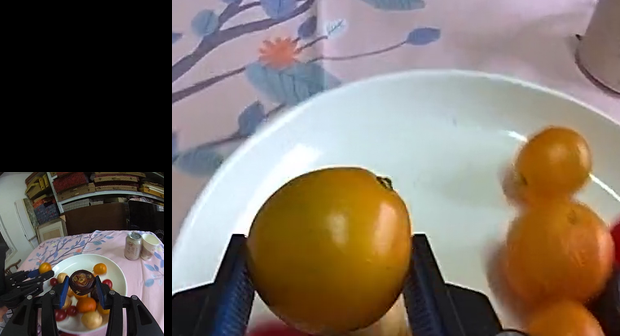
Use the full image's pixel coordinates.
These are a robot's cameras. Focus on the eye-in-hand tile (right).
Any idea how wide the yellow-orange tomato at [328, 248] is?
35 mm
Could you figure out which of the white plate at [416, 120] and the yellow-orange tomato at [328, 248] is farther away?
the white plate
